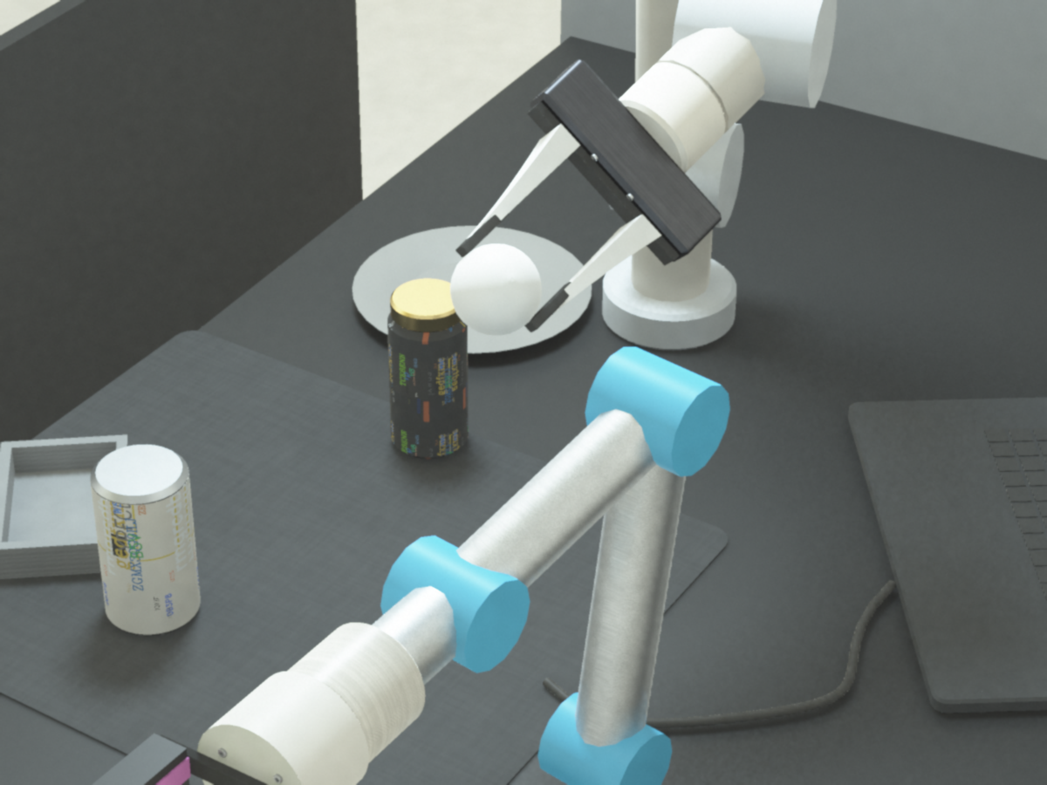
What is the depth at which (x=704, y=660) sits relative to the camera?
5.399 ft

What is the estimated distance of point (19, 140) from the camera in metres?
2.148

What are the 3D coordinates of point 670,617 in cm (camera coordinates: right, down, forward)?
(10.3, 15.9, 168.3)

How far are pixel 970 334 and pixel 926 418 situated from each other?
0.150 meters

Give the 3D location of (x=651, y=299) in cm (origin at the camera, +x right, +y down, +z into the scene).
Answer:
(10.5, -7.6, 196.2)

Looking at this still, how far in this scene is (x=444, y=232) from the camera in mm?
2090

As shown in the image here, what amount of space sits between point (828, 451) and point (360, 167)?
3.266 feet

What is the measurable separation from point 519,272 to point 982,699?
437mm

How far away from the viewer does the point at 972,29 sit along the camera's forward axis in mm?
2205

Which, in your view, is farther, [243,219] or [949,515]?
[243,219]

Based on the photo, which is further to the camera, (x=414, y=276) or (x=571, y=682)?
(x=414, y=276)

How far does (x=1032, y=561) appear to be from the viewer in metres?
1.718

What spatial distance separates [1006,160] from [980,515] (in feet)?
1.876

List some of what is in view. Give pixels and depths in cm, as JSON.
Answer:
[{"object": "can", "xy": [146, 539], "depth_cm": 160.7}, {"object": "jar", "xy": [427, 371], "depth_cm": 178.0}]

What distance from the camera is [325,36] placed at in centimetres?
255.3

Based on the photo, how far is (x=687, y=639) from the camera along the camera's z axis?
166.4 cm

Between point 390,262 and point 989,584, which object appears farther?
point 390,262

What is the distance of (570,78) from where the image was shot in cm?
151.4
